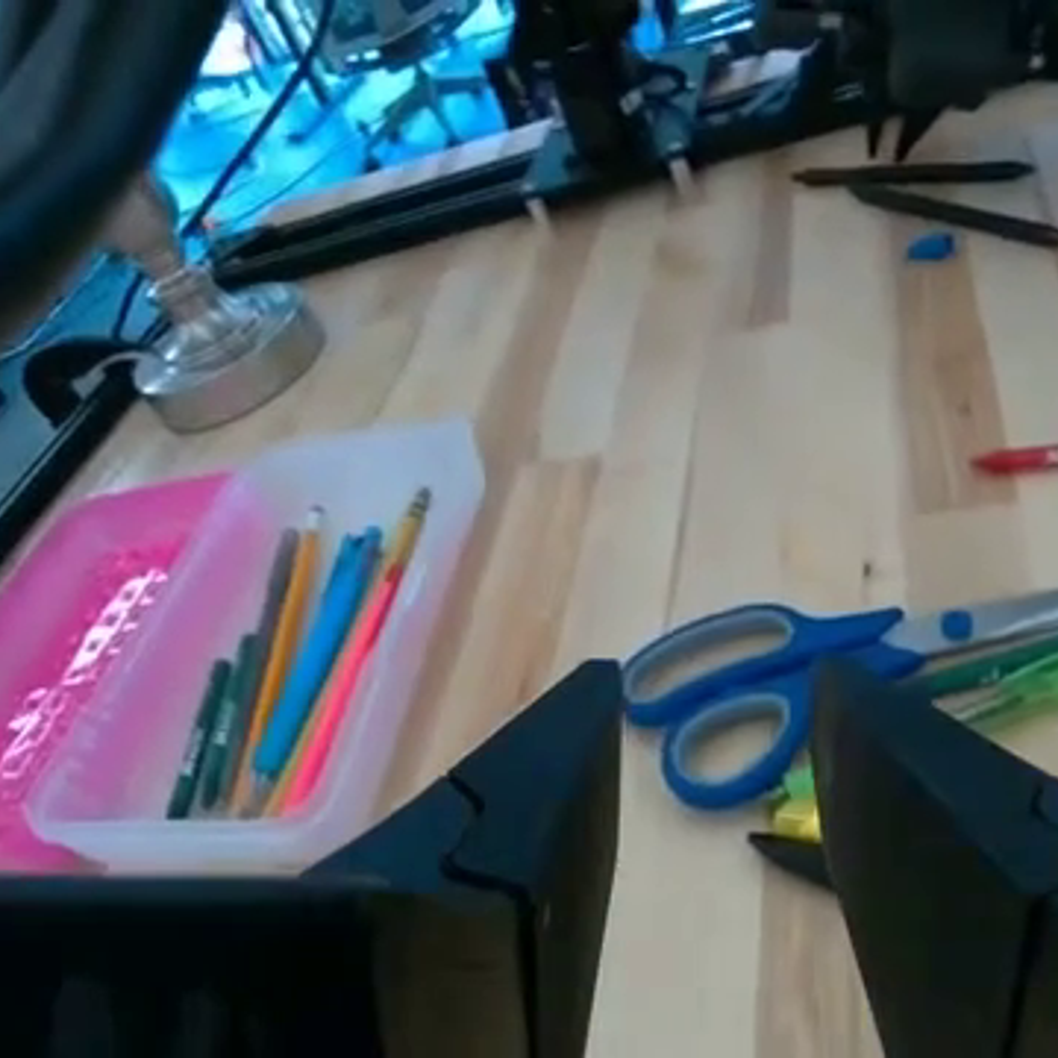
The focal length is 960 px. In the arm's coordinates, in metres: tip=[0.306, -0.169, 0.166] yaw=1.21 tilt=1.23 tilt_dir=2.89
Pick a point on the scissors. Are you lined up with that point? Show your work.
Scissors: at (753, 689)
Where the gripper would land if lowered vertically: below the image
Offset right in the image ≈ -0.015 m
Offset up in the image ≈ 0.137 m
Image right, in the arm's axes = (cos(yaw), sin(yaw)) = (cos(1.21), sin(1.21)) = (0.353, 0.936)
Image up, in the arm's axes = (-sin(yaw), cos(yaw)) = (-0.936, 0.353)
Move = offset right * image right + offset up * image up = -0.015 * (0.353, 0.936) + 0.137 * (-0.936, 0.353) = (-0.134, 0.034) m
New position = tip + move = (0.306, -0.169) + (-0.134, 0.034) = (0.172, -0.135) m
Length of the move = sqrt((-0.134)^2 + 0.034^2) = 0.138 m
Lined up (within 0.02 m)? 0.138 >= 0.02, so no
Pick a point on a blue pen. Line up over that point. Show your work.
Blue pen: at (348, 586)
Where the gripper would land if lowered vertically: below the image
Offset right in the image ≈ -0.188 m
Offset up in the image ≈ 0.235 m
Image right, in the arm's axes = (cos(yaw), sin(yaw)) = (cos(1.21), sin(1.21)) = (0.353, 0.936)
Image up, in the arm's axes = (-sin(yaw), cos(yaw)) = (-0.936, 0.353)
Move = offset right * image right + offset up * image up = -0.188 * (0.353, 0.936) + 0.235 * (-0.936, 0.353) = (-0.286, -0.093) m
New position = tip + move = (0.306, -0.169) + (-0.286, -0.093) = (0.020, -0.262) m
Length of the move = sqrt((-0.286)^2 + (-0.093)^2) = 0.301 m
Lined up already (within 0.02 m)? 0.301 >= 0.02, so no
